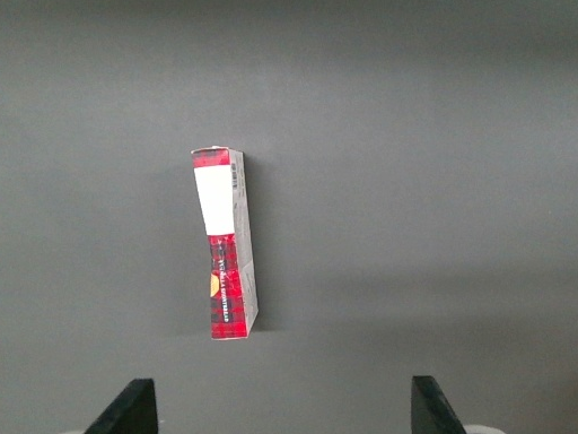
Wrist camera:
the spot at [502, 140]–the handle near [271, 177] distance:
Not in view
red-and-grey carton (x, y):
[226, 246]
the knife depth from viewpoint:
Can't see any knife
